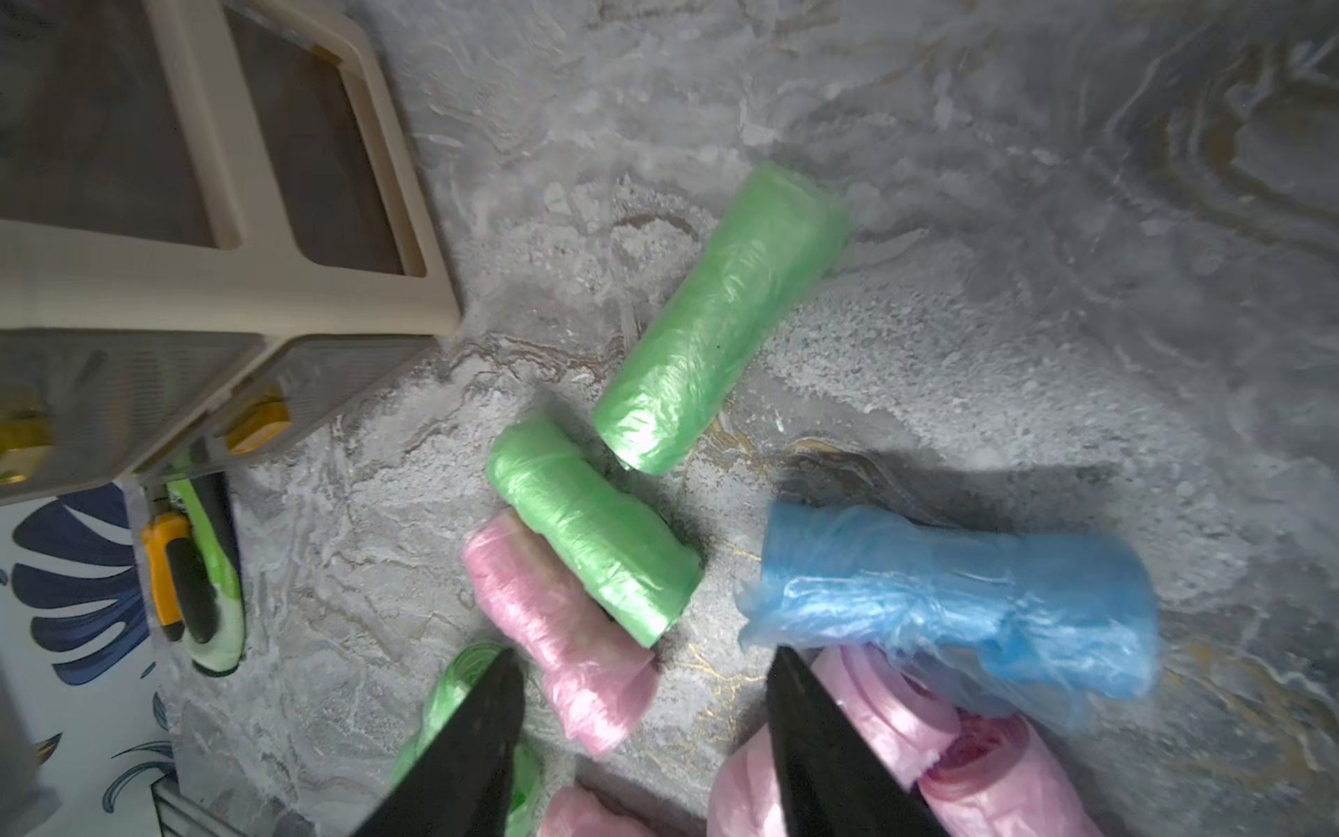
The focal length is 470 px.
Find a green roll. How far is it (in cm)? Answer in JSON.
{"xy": [587, 550], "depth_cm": 18.7}
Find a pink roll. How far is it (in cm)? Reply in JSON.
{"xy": [557, 637], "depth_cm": 20.0}
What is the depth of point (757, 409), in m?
0.182
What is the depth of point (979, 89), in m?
0.143
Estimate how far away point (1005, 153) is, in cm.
14.2
